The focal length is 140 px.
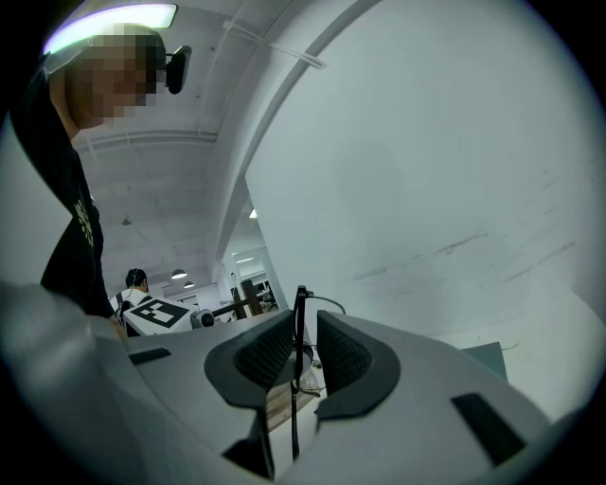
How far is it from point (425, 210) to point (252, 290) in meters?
2.107

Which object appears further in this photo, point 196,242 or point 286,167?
point 196,242

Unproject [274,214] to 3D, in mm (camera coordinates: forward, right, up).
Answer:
(934, -210, 177)

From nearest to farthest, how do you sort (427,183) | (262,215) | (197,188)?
(427,183) < (262,215) < (197,188)

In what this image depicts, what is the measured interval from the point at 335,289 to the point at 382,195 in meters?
0.454

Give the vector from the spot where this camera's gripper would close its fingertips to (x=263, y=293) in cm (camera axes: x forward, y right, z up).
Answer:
(481.0, -151.2, -184.7)

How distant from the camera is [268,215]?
995mm

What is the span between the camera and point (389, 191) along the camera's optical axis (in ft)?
1.349

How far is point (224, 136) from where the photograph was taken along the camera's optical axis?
4.881 feet

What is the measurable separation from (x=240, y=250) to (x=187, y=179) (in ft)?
8.302

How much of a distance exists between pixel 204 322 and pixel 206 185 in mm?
3399

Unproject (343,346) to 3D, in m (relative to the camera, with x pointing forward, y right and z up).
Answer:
(0.074, 0.023, -0.064)

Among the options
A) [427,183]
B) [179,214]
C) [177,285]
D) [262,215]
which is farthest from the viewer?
[177,285]

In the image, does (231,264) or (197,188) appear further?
(231,264)

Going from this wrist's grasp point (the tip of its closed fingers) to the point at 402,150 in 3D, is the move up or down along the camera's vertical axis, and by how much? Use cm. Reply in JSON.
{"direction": "up", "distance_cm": 33.5}

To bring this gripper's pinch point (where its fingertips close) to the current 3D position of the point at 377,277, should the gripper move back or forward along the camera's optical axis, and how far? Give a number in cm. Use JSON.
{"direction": "forward", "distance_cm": 38.5}

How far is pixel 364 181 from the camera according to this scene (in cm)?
46.8

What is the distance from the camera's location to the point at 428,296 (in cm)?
35.9

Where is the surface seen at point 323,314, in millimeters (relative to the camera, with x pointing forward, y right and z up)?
(100, 13, -55)

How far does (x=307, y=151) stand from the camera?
24.74 inches

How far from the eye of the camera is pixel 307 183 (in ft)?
2.199

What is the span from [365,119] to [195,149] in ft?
9.093

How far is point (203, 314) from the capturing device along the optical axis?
0.136 metres

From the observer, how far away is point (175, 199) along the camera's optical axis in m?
2.518

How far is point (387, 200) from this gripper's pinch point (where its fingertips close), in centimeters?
45.8

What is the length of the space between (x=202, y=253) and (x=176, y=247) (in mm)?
1120

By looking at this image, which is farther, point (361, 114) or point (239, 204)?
point (239, 204)
